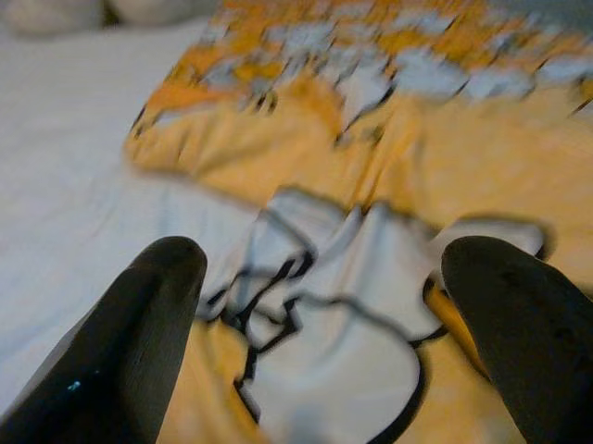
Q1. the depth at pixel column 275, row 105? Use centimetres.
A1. 38.0 centimeters

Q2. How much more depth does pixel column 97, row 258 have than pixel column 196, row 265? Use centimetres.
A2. 18.0 centimeters

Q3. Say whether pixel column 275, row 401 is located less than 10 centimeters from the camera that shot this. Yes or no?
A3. no

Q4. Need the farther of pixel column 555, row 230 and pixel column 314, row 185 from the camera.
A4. pixel column 314, row 185

